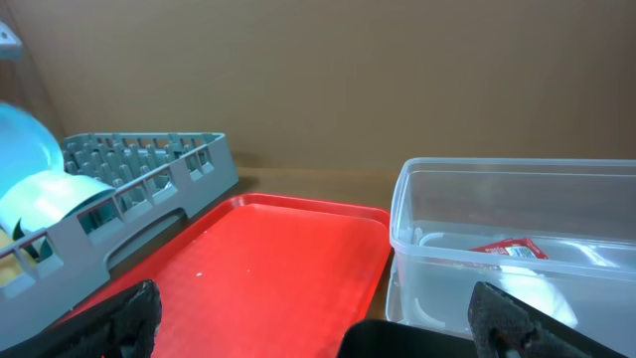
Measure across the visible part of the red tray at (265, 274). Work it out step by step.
Actual size ≈ 31.4 cm
Edge pixels: (125, 274), (380, 277)
Size in the image = √((380 - 125)² + (277 - 274)²) = 255 px
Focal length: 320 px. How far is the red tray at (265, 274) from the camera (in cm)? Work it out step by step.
Distance = focal length × actual size / size in the image = 320 × 31.4 / 255 = 39.4 cm
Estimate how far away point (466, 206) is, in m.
0.396
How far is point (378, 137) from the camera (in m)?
0.598
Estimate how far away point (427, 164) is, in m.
0.385
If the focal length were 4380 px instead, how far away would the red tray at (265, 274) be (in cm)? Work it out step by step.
Distance = focal length × actual size / size in the image = 4380 × 31.4 / 255 = 539.3 cm
